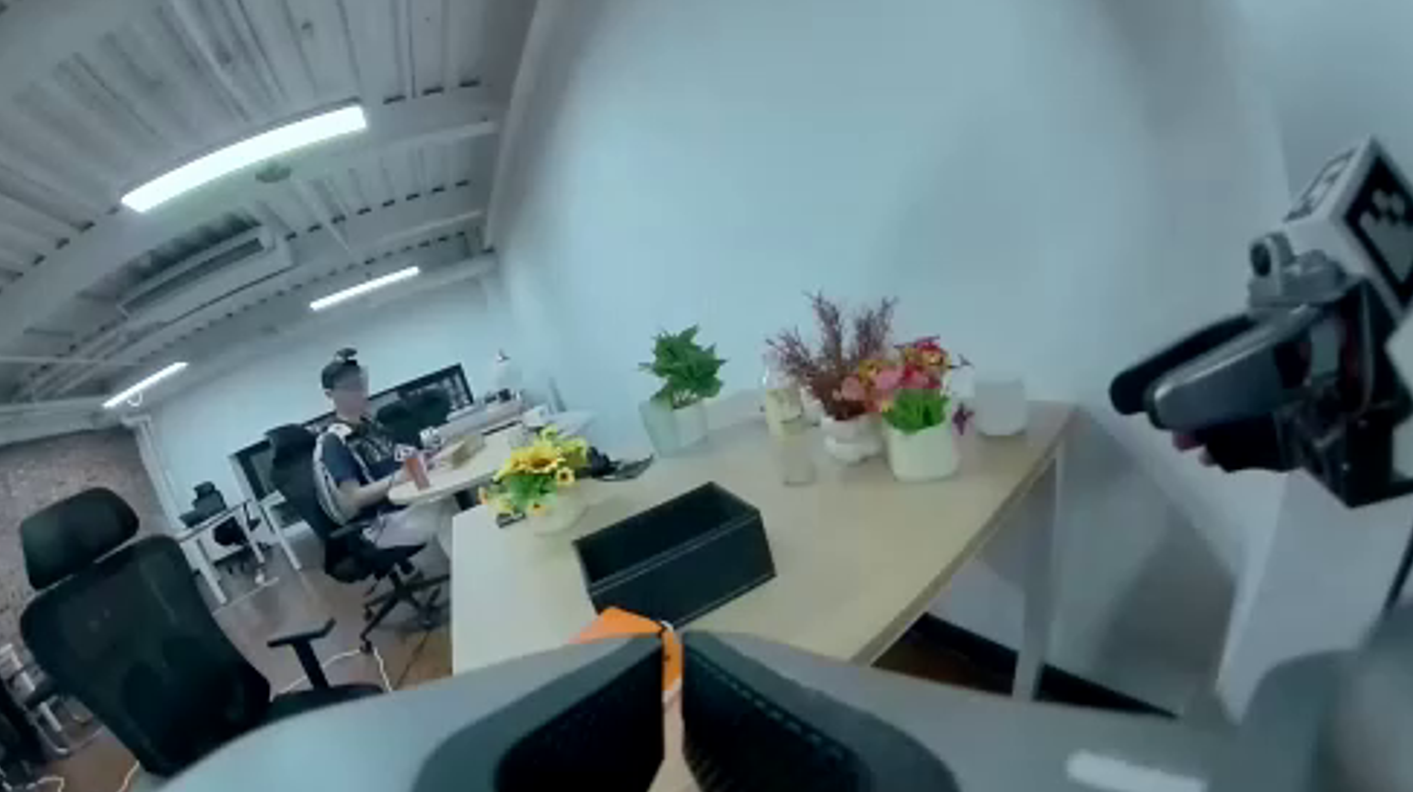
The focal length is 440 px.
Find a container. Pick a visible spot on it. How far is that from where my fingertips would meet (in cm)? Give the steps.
Where the fingertips would meet: pixel (702, 628), depth ~ 11.0 cm
Container: pixel (694, 552), depth ~ 45.2 cm
Forward = object depth - fingertip depth = 45.2 - 11.0 = 34.2 cm
Right of the fingertips ~ 1.5 cm
Down from the fingertips ~ 8.0 cm
Total distance = sqrt(forward**2 + right**2 + down**2) = sqrt(34.2**2 + 1.5**2 + 8.0**2) = 35.2 cm
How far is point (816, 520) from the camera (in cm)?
58.1
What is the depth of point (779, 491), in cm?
70.4
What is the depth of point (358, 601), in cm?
249.2
